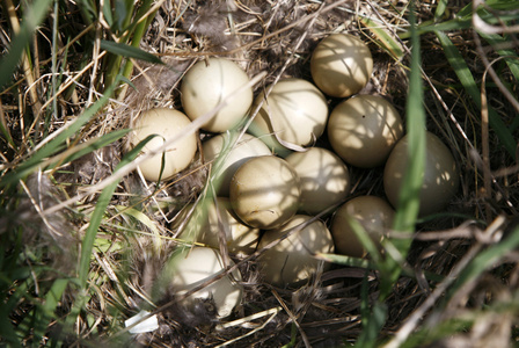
Next, the distance between the egg near (431, 176) and the green grass blade near (101, 214). In cm, please. Reply in plain English.
The segment joining the egg near (431, 176) and the green grass blade near (101, 214) has a length of 16.7cm.
Give the depth of the egg near (431, 176) relative to the camera. In cm, please. Reply in plain English.
From the lens, the egg near (431, 176) is about 36.1cm away.
Would you mind estimating how wide the egg near (431, 176) is? In cm, please. Reply in plain English.
The width across the egg near (431, 176) works out to 3.9cm.
